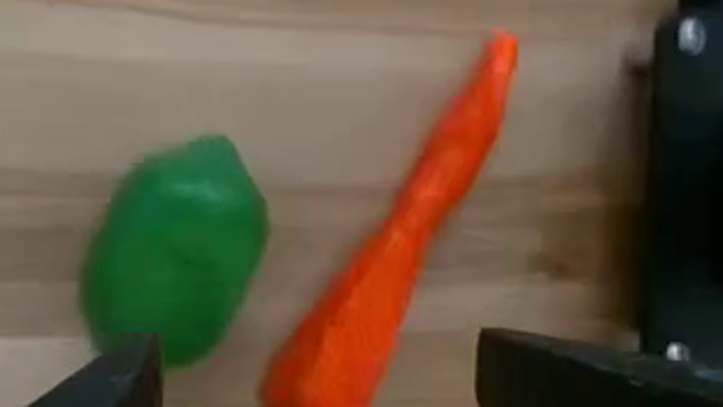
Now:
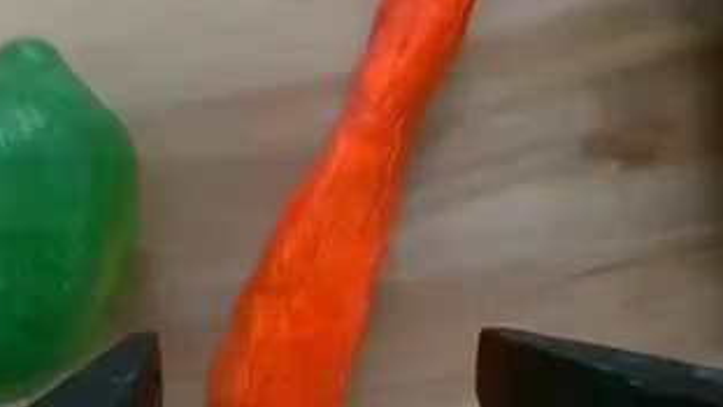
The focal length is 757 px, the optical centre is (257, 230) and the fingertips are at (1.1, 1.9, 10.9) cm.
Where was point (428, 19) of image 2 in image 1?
[458, 165]
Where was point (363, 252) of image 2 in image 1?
[396, 308]
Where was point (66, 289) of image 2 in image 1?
[228, 304]
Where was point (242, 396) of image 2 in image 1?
[312, 391]
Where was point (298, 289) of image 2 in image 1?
[355, 326]
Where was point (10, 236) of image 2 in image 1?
[206, 264]
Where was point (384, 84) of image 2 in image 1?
[426, 201]
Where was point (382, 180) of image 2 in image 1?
[414, 262]
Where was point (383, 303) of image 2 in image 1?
[399, 344]
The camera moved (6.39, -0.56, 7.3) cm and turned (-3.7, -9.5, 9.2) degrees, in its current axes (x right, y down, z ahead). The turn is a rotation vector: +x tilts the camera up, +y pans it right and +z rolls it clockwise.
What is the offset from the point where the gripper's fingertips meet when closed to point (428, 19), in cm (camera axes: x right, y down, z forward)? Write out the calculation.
Match in image 1: (458, 165)
Lens distortion: small
Corrected for the turn = (458, 165) rotated by (3.7, 9.5, -9.2) degrees = (584, 66)
Shift in x = 584 − 428 = 156 px
Pixels from centre = 584 − 257 = 327 px
Depth = (focal length × move right − pixels from centre × move ahead) / shift = (757 × 6.39 − 327 × 7.3) / 156 = (4837.23 − 2387.1) / 156 = 2450.13 / 156 = 15.7 cm
Right of the camera = (x − centre x) × depth / focal length = (428 − 257) × 15.7 / 757 = 3.5 cm
Down from the camera = (y − centre y) × depth / focal length = (19 − 230) × 15.7 / 757 = -4.4 cm
Offset = (right, down, depth) − fingertips = (3.5, -4.4, 15.7) − (1.1, 1.9, 10.9) = (2.4, -6.3, 4.8) cm
Between the fingers? no
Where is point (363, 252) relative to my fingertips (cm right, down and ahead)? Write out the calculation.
Match in image 1: (396, 308)
Lens distortion: small
Corrected for the turn = (396, 308) rotated by (3.7, 9.5, -9.2) degrees = (537, 227)
Shift in x = 537 − 363 = 174 px
Pixels from centre = 537 − 257 = 280 px
Depth = (focal length × move right − pixels from centre × move ahead) / shift = (757 × 6.39 − 280 × 7.3) / 174 = (4837.23 − 2044) / 174 = 2793.23 / 174 = 16.1 cm
Right of the camera = (x − centre x) × depth / focal length = (363 − 257) × 16.1 / 757 = 2.3 cm
Down from the camera = (y − centre y) × depth / focal length = (252 − 230) × 16.1 / 757 = 0.5 cm
Offset = (right, down, depth) − fingertips = (2.3, 0.5, 16.1) − (1.1, 1.9, 10.9) = (1.2, -1.4, 5.2) cm
Between the fingers? no
